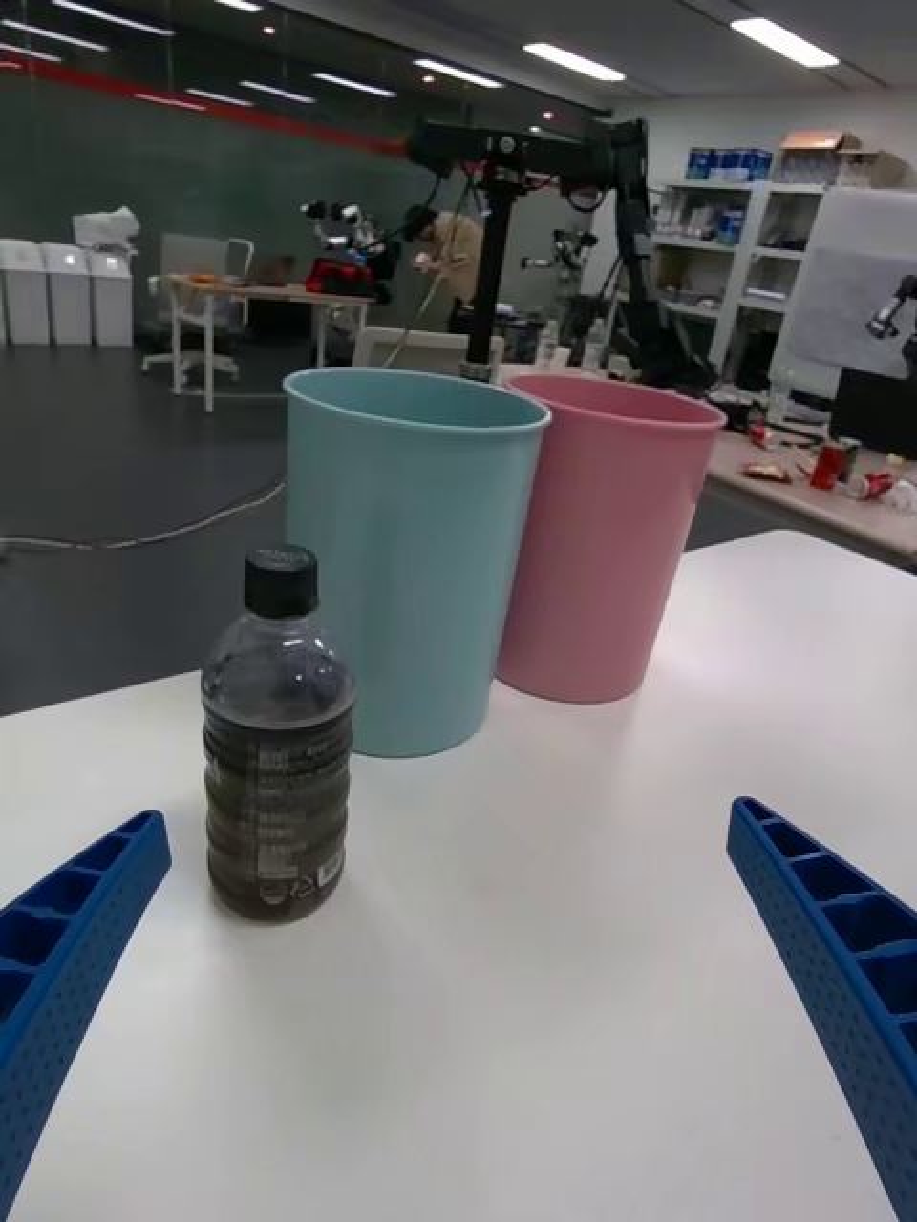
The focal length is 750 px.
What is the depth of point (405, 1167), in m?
0.268
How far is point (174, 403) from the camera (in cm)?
470.4
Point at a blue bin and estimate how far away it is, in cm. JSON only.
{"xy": [402, 556], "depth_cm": 42.5}
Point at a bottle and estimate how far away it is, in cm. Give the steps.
Pixel: (277, 764)
Opposite edges: (203, 734), (352, 734)
Apparent size = 352 - 203 = 149 px
True size ~ 6.5 cm
Depth = focal length * true size / apparent size = 750 * 6.5 / 149 = 32.7 cm
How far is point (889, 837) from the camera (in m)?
0.475
